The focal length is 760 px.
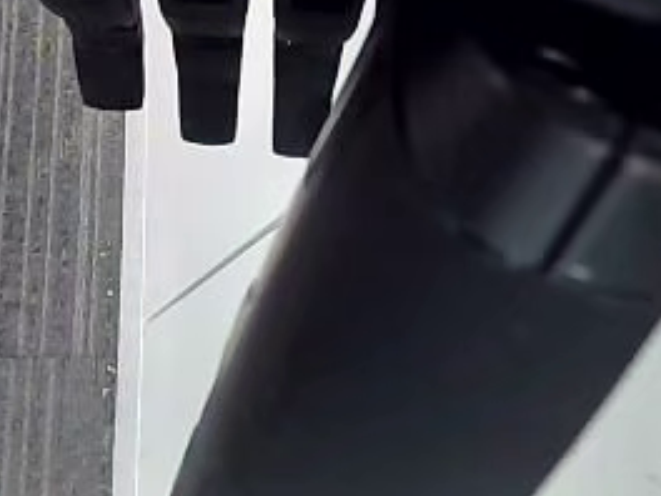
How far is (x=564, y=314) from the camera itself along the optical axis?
0.176ft

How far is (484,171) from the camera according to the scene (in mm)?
49

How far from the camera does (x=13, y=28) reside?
681mm

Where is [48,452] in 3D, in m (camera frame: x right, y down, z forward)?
(-0.230, 0.164, 0.641)

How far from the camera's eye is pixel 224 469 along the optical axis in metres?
0.069

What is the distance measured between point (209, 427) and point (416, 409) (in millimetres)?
21

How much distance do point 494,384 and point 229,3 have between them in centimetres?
8.3

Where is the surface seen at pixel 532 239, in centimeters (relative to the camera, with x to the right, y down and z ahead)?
(1.3, -0.1, 5.0)

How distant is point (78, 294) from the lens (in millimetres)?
668

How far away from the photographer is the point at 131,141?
699 millimetres

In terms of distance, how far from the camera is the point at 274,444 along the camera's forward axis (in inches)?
2.53

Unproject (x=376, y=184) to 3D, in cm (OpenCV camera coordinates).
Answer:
(0.3, -0.4, 5.1)

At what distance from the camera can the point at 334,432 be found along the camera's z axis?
62 mm

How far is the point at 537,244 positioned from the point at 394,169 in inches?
0.42

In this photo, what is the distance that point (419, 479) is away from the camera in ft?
0.212

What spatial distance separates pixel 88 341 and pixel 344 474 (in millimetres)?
640
